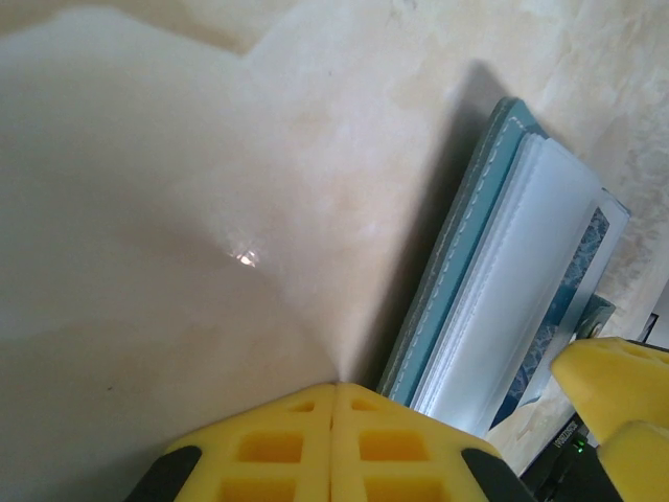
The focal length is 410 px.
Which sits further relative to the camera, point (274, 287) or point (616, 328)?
point (616, 328)

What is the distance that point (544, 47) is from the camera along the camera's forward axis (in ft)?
0.314

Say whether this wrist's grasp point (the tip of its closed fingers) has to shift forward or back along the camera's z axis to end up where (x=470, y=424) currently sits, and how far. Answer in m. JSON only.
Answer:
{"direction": "forward", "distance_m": 0.027}

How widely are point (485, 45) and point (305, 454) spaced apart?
0.268ft

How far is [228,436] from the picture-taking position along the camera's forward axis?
67mm

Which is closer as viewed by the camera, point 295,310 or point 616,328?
point 295,310

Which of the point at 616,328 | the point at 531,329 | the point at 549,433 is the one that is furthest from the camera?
the point at 616,328

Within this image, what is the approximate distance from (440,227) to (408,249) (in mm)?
12

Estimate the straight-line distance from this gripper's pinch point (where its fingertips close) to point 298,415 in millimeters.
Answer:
21

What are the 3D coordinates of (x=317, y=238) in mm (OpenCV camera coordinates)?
(-2, -3, 71)

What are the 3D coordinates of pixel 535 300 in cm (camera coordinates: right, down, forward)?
(6.0, 1.3, 11.8)

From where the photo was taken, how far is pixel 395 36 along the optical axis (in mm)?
65

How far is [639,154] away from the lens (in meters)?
0.186

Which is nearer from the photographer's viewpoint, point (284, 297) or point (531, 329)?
point (284, 297)

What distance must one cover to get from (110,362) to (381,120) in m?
0.055

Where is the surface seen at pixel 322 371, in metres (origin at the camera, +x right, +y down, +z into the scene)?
(-0.001, 0.025, 0.087)

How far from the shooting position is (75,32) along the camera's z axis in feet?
0.127

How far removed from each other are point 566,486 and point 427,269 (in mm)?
377

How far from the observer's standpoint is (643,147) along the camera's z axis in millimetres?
187

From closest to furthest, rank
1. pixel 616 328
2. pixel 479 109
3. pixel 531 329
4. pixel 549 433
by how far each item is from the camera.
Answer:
pixel 479 109 → pixel 531 329 → pixel 549 433 → pixel 616 328

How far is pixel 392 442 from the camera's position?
0.071 meters

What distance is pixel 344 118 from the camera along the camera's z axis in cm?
6.4

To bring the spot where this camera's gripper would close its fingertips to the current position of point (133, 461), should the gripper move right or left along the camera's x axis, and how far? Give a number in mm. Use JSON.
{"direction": "left", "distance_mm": 31}

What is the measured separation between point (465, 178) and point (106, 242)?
66mm

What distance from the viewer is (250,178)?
5.7 centimetres

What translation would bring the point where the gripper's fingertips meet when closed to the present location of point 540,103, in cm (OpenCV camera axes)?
(5.4, -7.3, 1.1)
